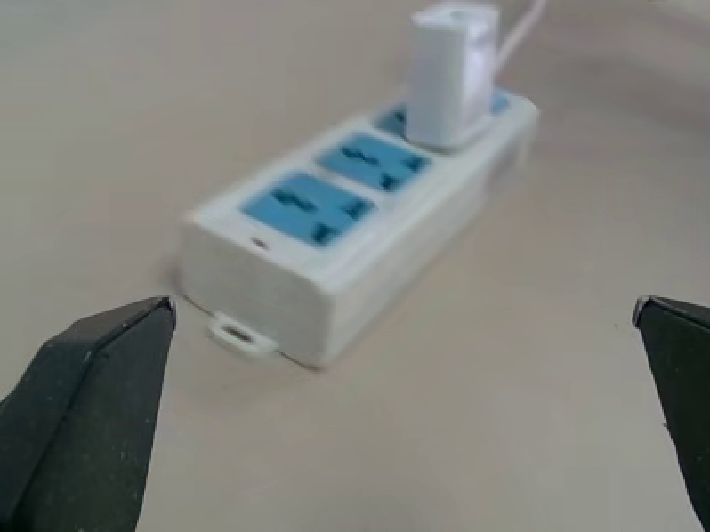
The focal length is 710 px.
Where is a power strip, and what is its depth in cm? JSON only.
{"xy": [294, 258], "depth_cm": 20.0}
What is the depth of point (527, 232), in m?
0.274
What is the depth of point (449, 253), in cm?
25.6
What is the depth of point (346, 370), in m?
0.203
